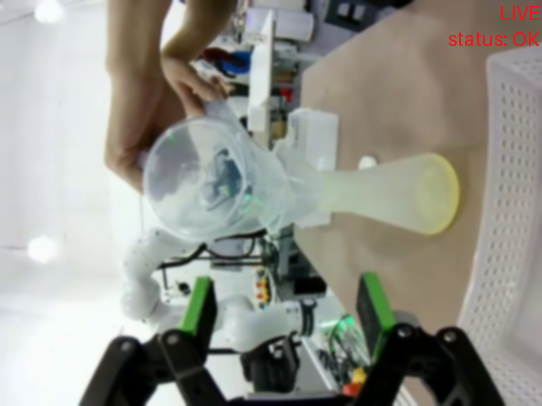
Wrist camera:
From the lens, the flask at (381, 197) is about 0.32 m away.
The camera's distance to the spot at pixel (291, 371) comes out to 2.57 m.
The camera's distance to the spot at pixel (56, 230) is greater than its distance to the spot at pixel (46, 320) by 0.70 m.
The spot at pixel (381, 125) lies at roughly 0.51 m from the camera.
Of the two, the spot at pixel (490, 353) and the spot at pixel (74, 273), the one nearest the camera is the spot at pixel (490, 353).
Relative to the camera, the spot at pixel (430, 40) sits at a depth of 0.35 m.
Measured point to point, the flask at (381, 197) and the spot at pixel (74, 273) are 5.08 m apart.
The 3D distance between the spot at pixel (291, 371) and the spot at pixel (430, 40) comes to 2.84 m.
